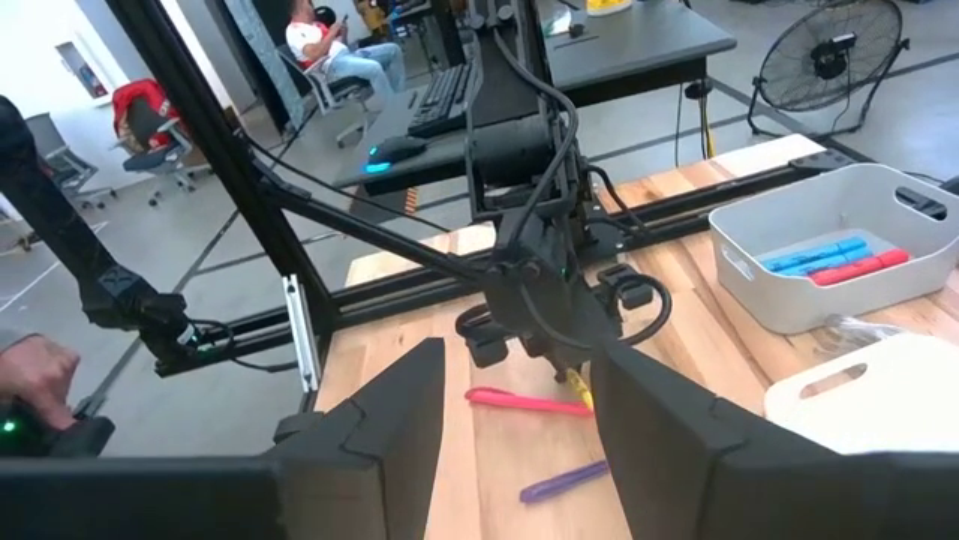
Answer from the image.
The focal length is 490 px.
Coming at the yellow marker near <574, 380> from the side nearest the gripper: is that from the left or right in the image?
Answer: left
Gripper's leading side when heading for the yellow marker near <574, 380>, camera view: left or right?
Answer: right
